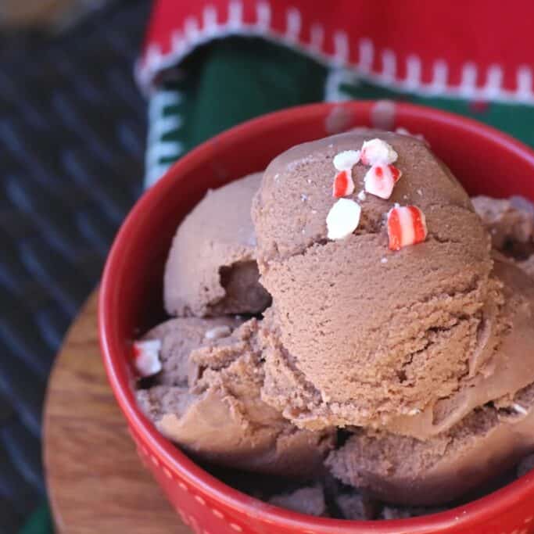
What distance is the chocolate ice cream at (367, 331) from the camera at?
Depth: 11.1 inches.

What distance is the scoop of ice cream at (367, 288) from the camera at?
Depth: 11.1 inches.

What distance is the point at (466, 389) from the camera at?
Depth: 11.6 inches.

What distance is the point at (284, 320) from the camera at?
Depth: 11.5 inches.

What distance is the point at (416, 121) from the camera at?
Depth: 13.6 inches.

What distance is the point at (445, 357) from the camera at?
Depth: 11.5 inches.

